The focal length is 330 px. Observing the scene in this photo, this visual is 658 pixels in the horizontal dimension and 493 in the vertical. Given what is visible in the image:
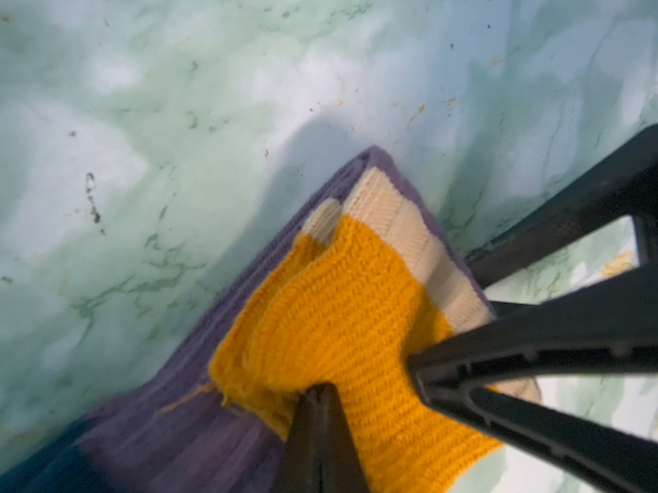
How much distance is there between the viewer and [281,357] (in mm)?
82

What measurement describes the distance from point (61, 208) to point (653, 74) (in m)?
0.231

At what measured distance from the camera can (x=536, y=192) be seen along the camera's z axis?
0.426 ft

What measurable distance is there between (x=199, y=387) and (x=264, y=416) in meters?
0.018

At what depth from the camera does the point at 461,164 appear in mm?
117

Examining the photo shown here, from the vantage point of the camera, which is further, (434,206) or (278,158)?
(434,206)

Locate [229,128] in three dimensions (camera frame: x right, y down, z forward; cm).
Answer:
(-2.8, -3.2, 8.9)

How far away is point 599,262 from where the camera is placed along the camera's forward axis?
146mm

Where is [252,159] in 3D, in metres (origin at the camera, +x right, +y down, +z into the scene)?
(-0.022, -0.024, 0.092)

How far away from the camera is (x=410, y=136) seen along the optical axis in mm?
109

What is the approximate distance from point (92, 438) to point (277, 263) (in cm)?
6.0

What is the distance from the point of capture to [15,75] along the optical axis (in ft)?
0.234

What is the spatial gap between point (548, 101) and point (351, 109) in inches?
3.30

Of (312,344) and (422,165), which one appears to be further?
(422,165)

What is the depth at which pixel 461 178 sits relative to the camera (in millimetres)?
117

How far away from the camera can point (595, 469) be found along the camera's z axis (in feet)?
0.253

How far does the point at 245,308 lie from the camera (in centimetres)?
8.2

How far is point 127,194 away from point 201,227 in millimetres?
20

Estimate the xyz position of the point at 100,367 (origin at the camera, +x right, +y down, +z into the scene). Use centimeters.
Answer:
(-6.0, 2.9, 8.7)

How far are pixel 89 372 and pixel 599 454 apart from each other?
12.1 centimetres

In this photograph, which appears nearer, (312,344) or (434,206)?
(312,344)
